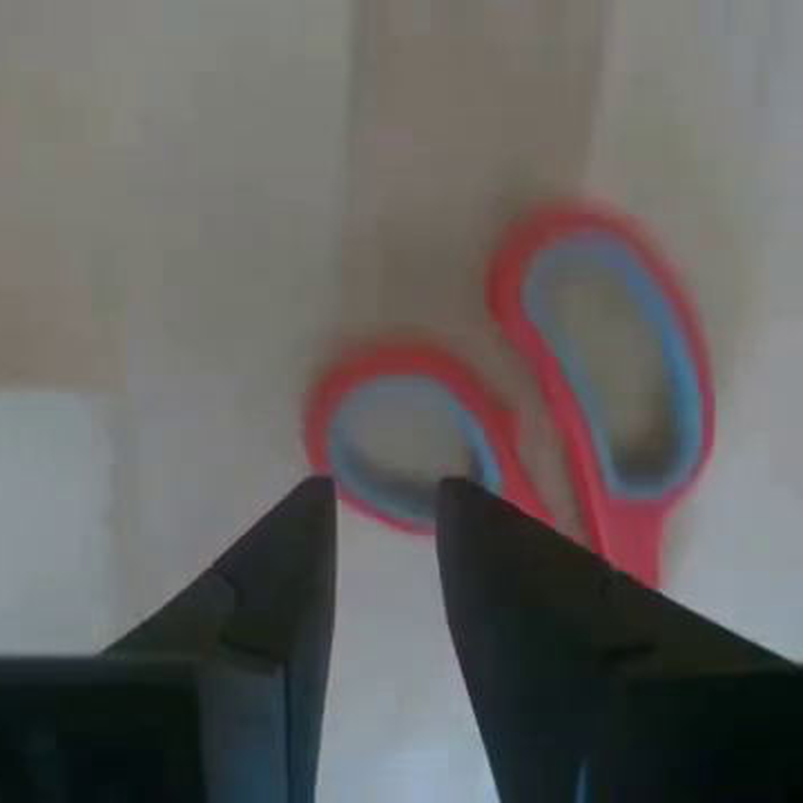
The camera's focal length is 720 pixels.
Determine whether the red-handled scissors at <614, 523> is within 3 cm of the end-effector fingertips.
No.
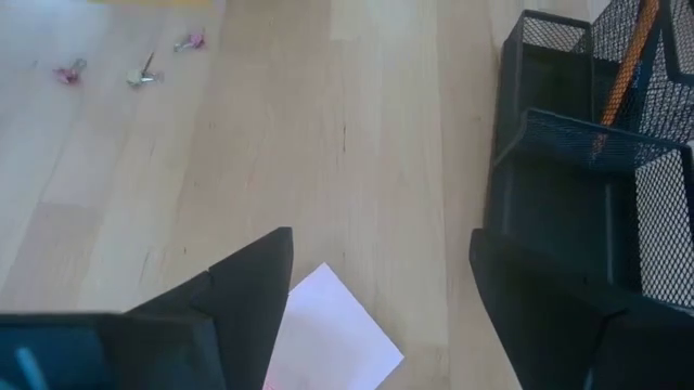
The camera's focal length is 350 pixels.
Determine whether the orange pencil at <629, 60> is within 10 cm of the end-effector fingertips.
No.
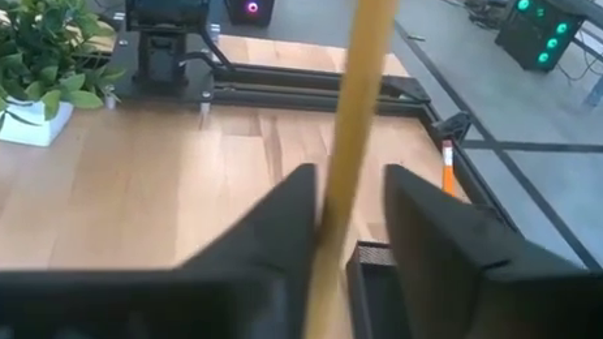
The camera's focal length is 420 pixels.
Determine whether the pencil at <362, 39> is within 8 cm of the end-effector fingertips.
Yes.
